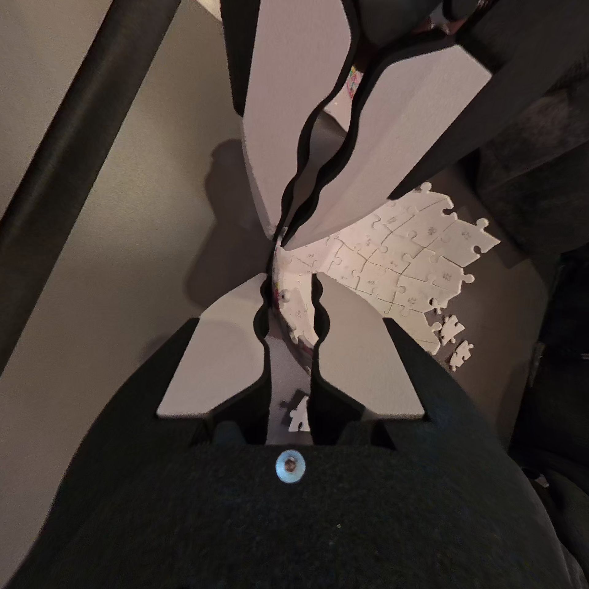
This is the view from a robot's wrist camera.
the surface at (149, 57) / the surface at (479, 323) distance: 0.394 meters
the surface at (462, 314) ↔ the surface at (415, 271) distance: 0.159 meters
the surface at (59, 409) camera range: 0.127 meters
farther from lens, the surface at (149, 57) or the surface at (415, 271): the surface at (415, 271)
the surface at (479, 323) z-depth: 0.311 meters
